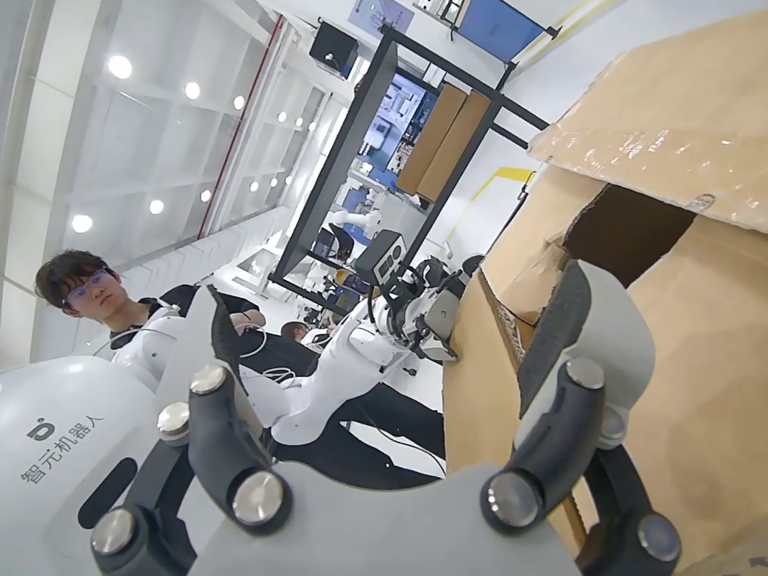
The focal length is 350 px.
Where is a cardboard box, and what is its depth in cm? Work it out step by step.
Position in the image: (451, 99)
Opposite edges: (402, 191), (457, 88)
Apparent span = √((457 - 402)² + (191 - 88)²) = 117 px
True span ≈ 31.6 cm
Depth = focal length · true span / apparent span = 350 · 31.6 / 117 = 94.5 cm
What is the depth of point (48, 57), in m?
2.814
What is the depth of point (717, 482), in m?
0.105
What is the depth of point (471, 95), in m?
0.927
